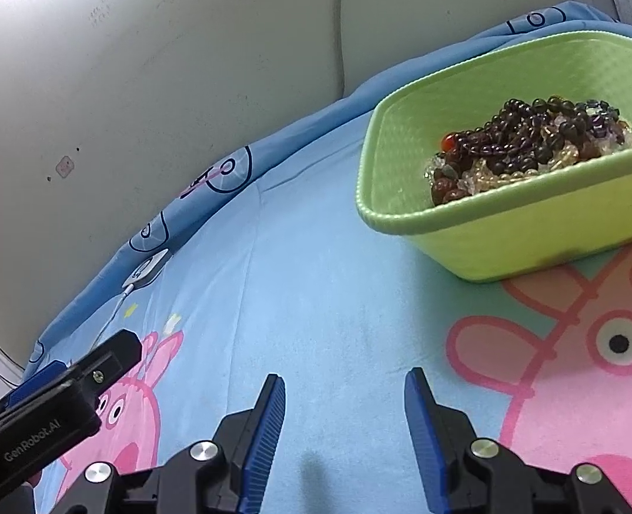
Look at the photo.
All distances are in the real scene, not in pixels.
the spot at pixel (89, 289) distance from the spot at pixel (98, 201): 15.8 centimeters.
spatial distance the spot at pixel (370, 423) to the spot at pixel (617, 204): 11.9 centimeters.
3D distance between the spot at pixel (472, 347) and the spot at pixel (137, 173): 47.8 centimeters.
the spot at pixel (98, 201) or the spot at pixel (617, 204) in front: The spot at pixel (617, 204).
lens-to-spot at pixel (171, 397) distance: 21.7 centimeters.
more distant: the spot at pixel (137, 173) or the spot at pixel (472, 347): The spot at pixel (137, 173).
